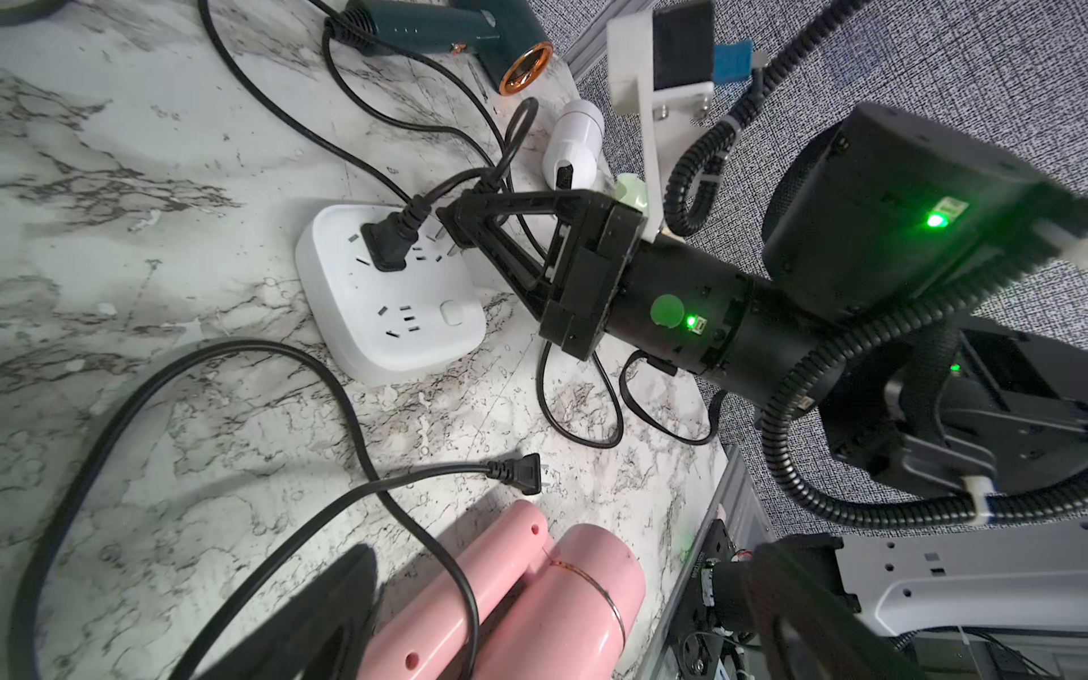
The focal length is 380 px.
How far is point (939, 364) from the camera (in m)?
0.140
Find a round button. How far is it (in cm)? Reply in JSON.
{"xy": [666, 310], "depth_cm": 16.8}
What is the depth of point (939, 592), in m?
0.279
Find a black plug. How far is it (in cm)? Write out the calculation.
Location: (515, 471)
Edge pixels: (488, 477), (540, 473)
Span in pixels = sqrt((540 - 488)^2 + (477 - 473)^2) = 52 px
Actual span: about 3.8 cm
Distance = focal length * actual span / span in pixels = 380 * 3.8 / 52 = 27.8 cm
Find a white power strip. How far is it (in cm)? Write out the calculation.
Location: (398, 322)
Edge pixels: (314, 316), (462, 257)
Span in pixels = sqrt((462 - 314)^2 + (316 - 257)^2) = 159 px
Actual span: about 9.8 cm
Distance = focal length * actual span / span in pixels = 380 * 9.8 / 159 = 23.4 cm
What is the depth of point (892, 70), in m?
0.498
